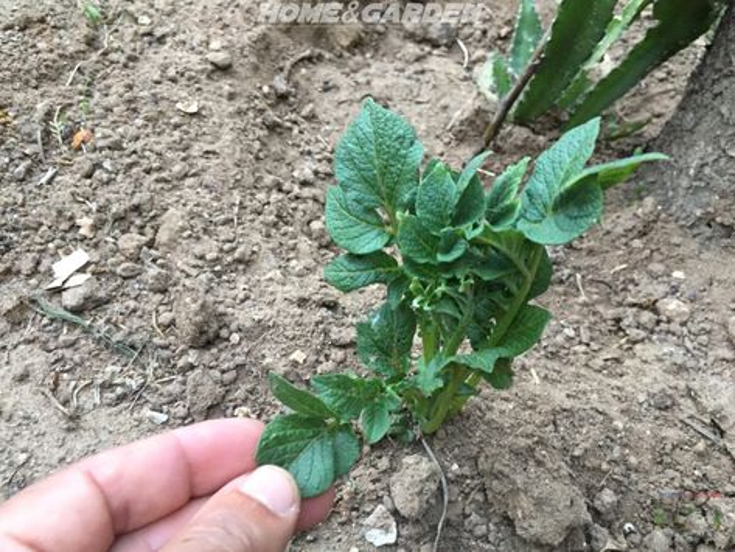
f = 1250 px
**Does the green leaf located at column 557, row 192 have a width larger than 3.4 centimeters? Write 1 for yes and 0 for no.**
0

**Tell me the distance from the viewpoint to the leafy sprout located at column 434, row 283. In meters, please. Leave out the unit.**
0.392

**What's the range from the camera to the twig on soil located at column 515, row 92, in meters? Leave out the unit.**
0.578

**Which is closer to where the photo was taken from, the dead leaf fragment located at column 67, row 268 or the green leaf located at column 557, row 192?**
green leaf

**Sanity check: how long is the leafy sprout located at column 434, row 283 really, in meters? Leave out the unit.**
0.152

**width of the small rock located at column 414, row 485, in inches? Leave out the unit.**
0.6

